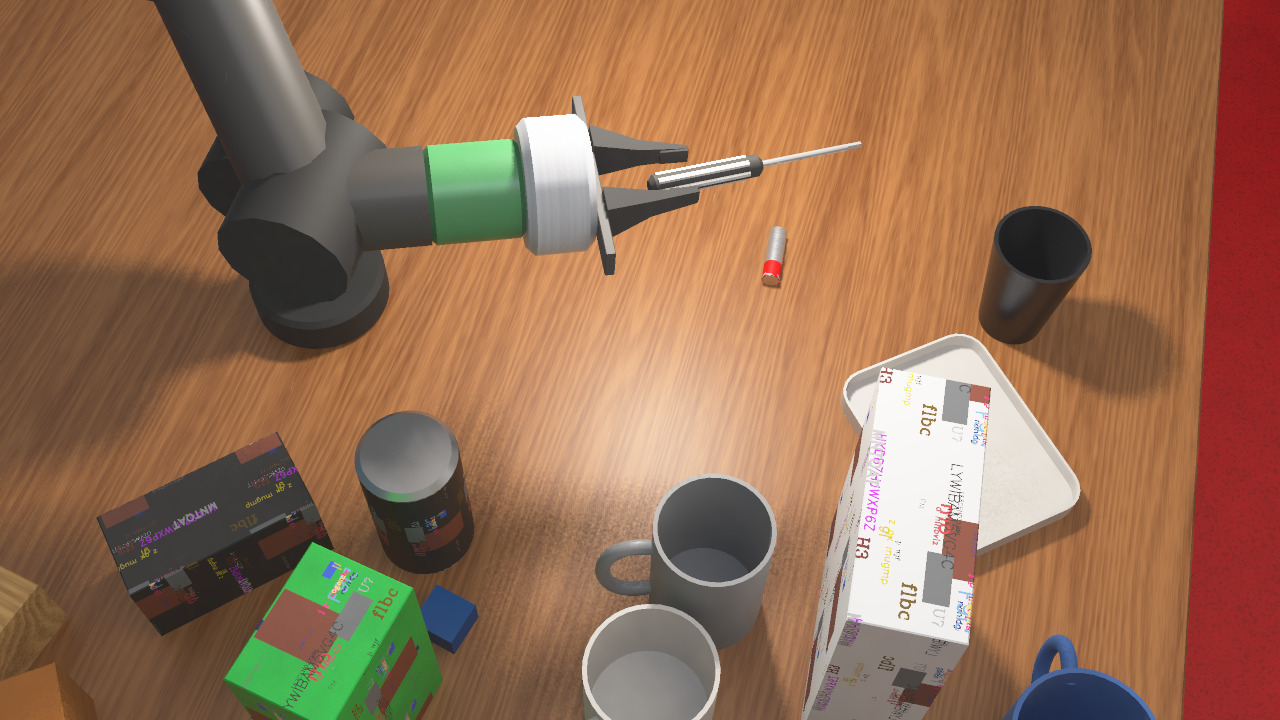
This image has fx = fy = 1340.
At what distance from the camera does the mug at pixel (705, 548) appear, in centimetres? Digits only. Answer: 94.8
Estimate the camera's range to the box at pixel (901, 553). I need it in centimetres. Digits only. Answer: 71.2
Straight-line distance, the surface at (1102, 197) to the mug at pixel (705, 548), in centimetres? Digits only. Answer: 47.3
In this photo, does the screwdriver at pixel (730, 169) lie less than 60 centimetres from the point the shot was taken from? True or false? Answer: False
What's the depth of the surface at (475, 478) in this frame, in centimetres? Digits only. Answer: 97.9
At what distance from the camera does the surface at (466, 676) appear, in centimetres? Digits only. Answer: 90.0
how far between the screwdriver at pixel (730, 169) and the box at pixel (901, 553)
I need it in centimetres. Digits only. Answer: 26.5
